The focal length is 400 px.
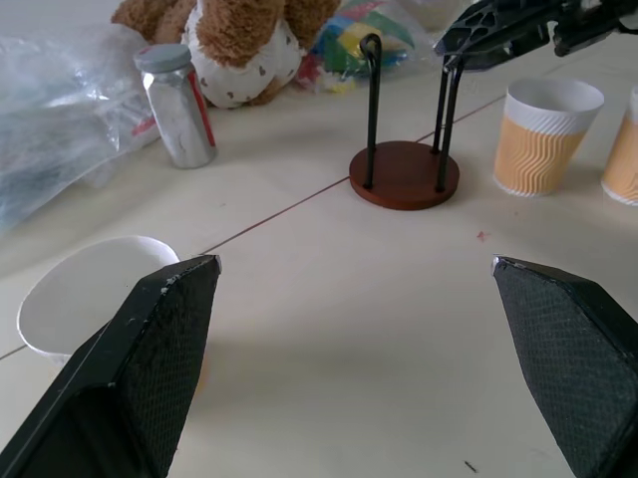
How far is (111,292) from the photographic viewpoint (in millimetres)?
184

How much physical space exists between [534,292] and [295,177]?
29.9 centimetres

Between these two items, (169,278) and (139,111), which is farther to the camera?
(139,111)

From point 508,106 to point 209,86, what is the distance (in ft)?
0.957

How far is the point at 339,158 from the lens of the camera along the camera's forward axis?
384 mm

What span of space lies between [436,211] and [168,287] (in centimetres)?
28.4

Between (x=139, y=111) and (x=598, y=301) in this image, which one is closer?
(x=598, y=301)

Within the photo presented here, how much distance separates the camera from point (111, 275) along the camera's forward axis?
0.189 m

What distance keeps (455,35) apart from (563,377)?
0.760 ft

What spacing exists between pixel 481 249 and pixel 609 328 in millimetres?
239

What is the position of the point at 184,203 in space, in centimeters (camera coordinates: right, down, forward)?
(-11.7, -3.2, 34.7)

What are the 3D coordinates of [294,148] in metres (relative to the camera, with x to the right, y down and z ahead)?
(-0.023, -0.093, 0.399)

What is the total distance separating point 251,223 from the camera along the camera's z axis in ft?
1.063

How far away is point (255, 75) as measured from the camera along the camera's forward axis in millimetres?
417

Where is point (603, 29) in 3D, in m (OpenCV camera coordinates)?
(0.158, -0.117, 0.213)

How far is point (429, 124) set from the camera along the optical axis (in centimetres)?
42.3

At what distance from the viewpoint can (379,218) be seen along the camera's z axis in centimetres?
32.1

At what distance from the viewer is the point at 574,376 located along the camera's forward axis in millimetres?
69

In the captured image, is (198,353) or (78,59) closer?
(198,353)

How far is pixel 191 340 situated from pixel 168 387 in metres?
0.011

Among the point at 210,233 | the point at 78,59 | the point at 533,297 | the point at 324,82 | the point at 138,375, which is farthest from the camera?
the point at 324,82

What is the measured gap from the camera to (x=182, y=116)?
0.347 meters

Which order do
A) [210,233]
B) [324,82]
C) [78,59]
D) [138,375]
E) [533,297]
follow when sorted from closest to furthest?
[138,375] → [533,297] → [210,233] → [78,59] → [324,82]
